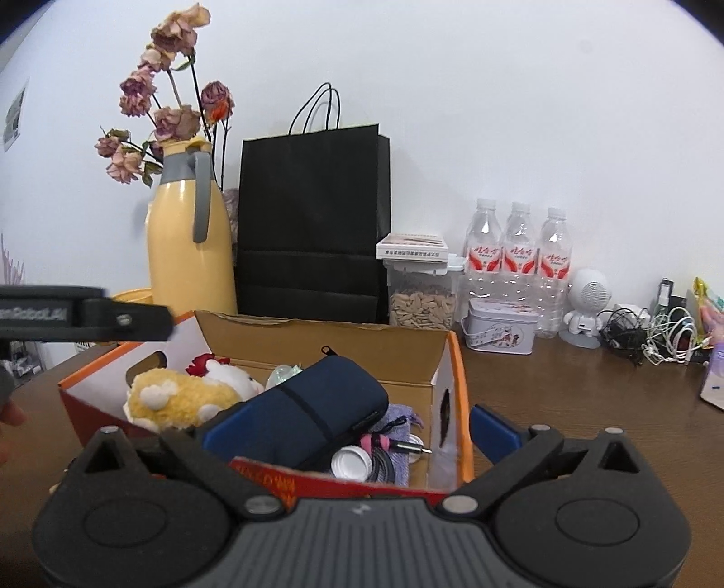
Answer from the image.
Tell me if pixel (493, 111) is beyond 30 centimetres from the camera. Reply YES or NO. YES.
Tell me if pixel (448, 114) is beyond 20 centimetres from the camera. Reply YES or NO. YES.
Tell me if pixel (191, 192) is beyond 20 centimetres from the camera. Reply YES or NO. YES.
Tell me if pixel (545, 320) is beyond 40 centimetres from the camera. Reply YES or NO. YES.
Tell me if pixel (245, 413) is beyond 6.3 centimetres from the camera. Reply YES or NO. YES.
